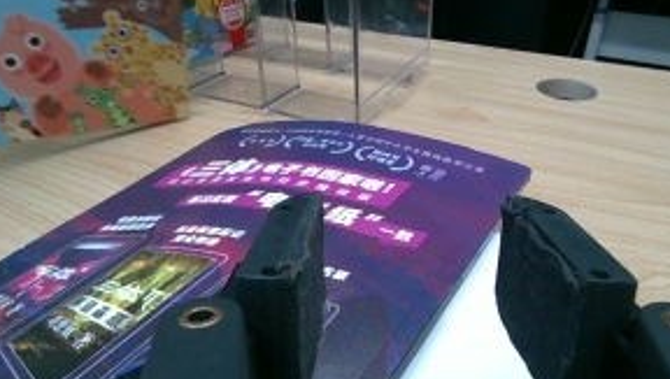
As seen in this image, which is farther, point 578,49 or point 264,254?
point 578,49

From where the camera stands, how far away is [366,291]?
16.4 centimetres

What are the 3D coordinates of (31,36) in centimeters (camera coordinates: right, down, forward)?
(-19.1, -9.6, 33.7)

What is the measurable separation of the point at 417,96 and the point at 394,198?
0.23 m

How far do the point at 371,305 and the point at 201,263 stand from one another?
0.208 feet

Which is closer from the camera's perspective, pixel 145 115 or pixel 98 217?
pixel 98 217

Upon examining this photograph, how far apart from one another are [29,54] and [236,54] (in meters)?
0.21

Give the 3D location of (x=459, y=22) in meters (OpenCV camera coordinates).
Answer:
(0.468, -0.624, 1.894)

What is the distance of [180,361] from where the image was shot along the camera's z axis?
0.06m

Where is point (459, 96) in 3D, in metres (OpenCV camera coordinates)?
(0.103, -0.076, 0.415)

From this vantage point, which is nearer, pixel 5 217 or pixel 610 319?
pixel 610 319

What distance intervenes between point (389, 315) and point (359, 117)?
22.5cm

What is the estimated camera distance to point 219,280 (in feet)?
0.56

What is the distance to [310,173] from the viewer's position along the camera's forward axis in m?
0.23

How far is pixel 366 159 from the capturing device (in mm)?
240

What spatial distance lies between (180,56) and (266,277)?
1.106 feet

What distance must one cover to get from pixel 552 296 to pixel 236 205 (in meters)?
0.16

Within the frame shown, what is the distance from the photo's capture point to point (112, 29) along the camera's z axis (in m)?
0.35

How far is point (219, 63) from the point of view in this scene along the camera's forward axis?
50.0cm

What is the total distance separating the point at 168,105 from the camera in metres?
0.39

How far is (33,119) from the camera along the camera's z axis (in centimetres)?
35.8

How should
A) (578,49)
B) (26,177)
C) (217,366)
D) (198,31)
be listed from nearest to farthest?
(217,366) → (26,177) → (198,31) → (578,49)

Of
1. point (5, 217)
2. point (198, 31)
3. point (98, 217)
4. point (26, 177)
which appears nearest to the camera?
point (98, 217)
